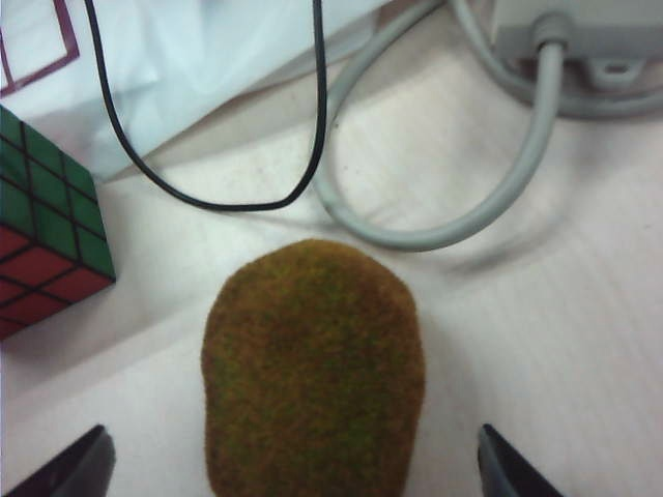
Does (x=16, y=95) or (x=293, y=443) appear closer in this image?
(x=293, y=443)

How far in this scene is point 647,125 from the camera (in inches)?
6.12

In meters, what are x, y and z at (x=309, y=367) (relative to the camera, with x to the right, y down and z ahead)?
(-0.006, 0.025, 0.099)

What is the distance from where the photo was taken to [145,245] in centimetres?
18.4

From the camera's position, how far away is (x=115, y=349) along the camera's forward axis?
16.9cm

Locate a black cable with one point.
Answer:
(240,207)

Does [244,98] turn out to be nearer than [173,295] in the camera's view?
No

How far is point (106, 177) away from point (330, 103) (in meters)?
0.100

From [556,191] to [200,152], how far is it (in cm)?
13.6

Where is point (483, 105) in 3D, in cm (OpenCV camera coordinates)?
(5.3, -5.2, 17.3)

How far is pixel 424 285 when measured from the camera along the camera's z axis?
0.152m

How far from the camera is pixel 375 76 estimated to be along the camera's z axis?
0.191m

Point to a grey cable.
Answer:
(514,185)

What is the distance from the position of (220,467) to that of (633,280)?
0.403ft

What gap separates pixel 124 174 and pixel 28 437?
0.105 metres

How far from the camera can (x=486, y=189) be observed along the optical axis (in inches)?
6.30

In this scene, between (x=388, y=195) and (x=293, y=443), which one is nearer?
(x=293, y=443)

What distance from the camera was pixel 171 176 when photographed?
0.636 feet

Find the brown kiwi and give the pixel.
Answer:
(311, 369)

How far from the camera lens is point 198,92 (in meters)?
0.182
